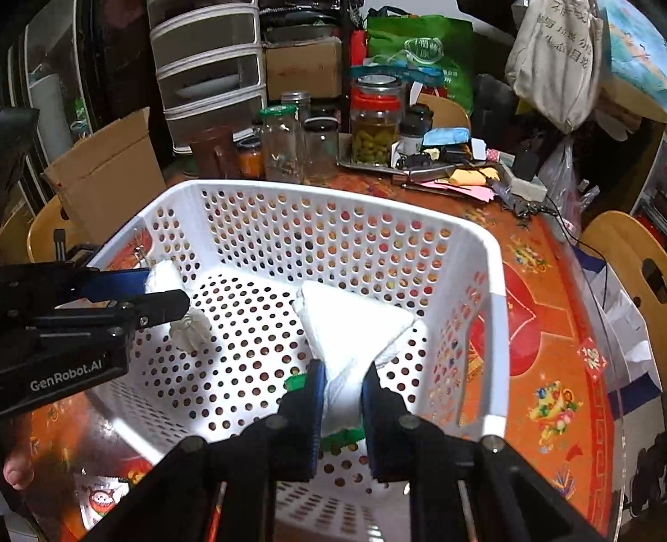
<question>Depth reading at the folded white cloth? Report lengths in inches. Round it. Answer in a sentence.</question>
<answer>The folded white cloth appears at a camera distance of 5 in.</answer>
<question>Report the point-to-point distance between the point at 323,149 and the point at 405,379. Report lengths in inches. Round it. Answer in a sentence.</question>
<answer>The point at 323,149 and the point at 405,379 sit about 15 in from each other.</answer>
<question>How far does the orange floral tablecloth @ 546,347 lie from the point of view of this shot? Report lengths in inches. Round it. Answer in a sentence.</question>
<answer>Looking through the camera, the orange floral tablecloth @ 546,347 is about 9 in away.</answer>
